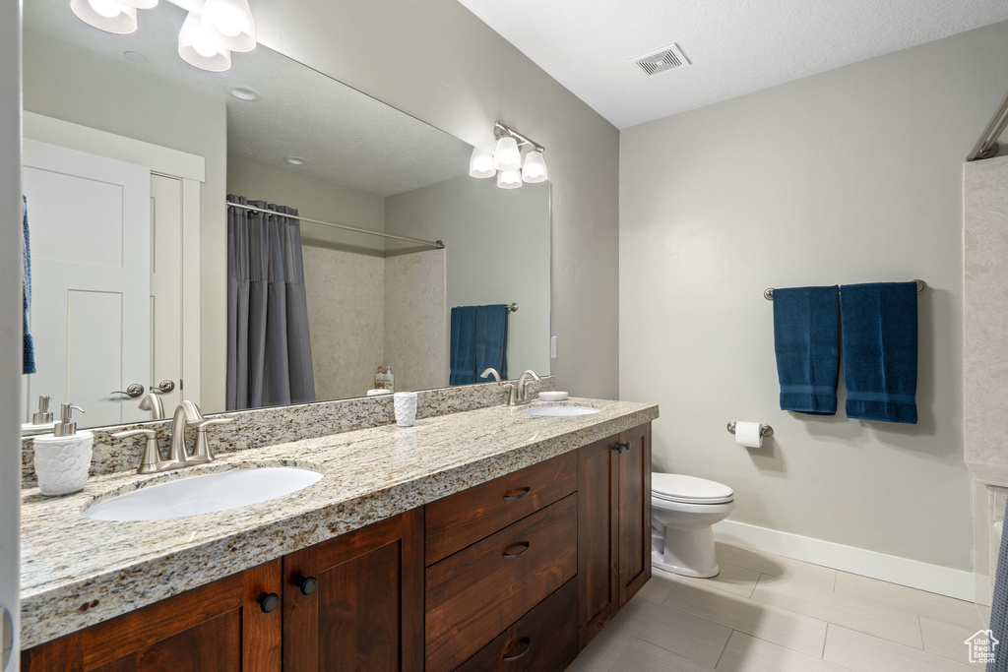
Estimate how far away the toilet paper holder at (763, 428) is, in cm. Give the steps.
Opposite edges: (726, 427), (774, 432)
Actual size ≈ 26.3 cm
Size in pixels = √((774 − 726)² + (432 − 427)²) = 48 px
Focal length ≈ 480 px
Depth = focal length × actual size ÷ size in pixels = 480 × 26.3 ÷ 48 = 263.0 cm
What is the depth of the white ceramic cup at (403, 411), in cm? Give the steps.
Opposite edges: (405, 391), (405, 426)
Actual size ≈ 11.5 cm
Size in pixels = 426 − 391 = 35 px
Depth = focal length × actual size ÷ size in pixels = 480 × 11.5 ÷ 35 = 157.7 cm
